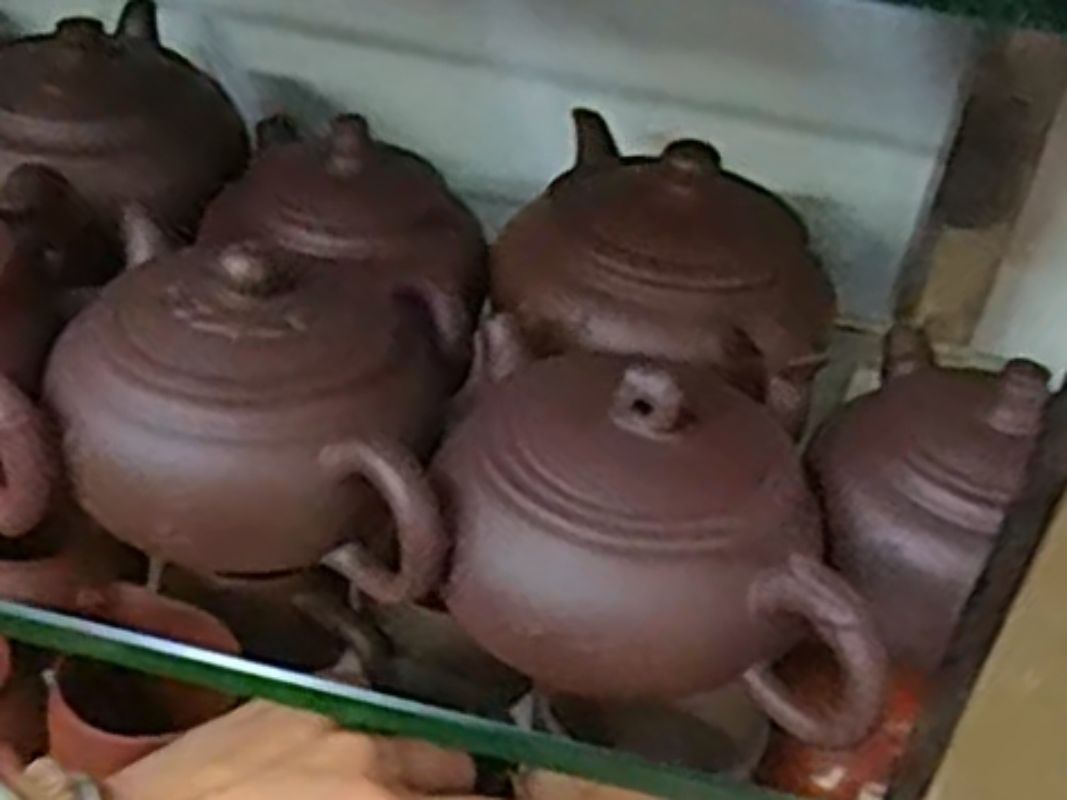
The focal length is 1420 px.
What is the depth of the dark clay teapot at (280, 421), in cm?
37.4
